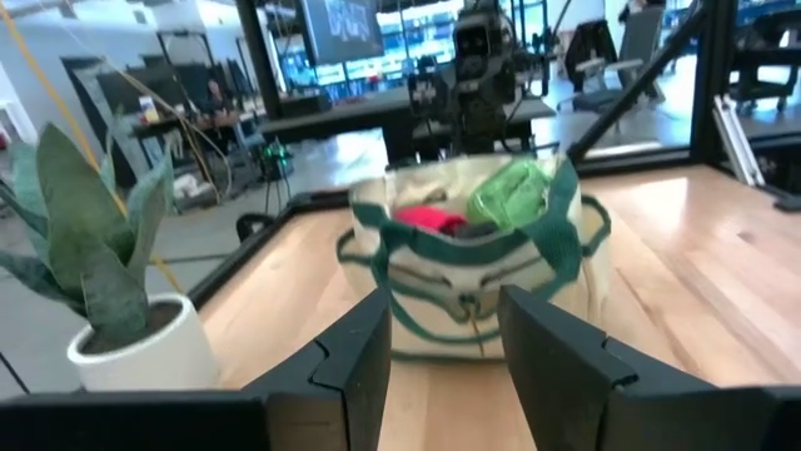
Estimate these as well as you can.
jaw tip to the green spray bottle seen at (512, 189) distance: 217 millimetres.
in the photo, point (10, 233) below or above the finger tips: Above.
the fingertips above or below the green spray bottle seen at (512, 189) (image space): Below.
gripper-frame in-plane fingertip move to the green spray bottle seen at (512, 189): 72 millimetres right and 21 millimetres down.
